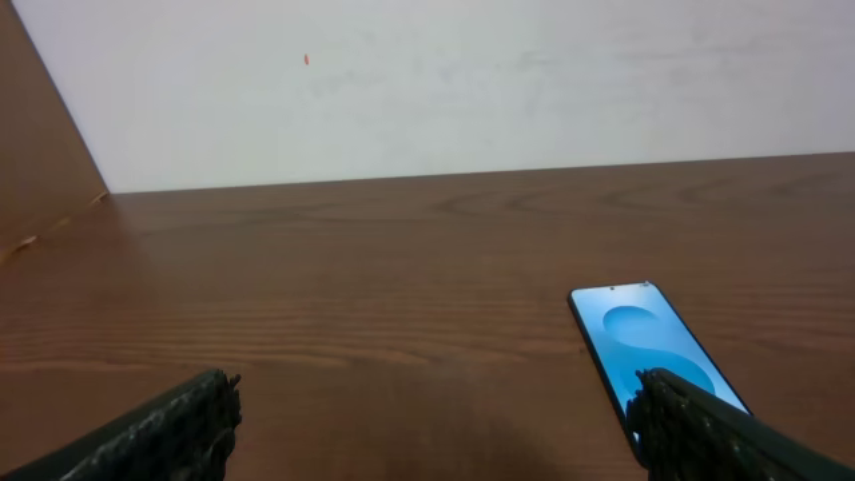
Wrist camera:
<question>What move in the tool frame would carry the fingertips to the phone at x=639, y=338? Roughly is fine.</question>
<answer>Right 6 inches / down 5 inches / forward 7 inches.</answer>
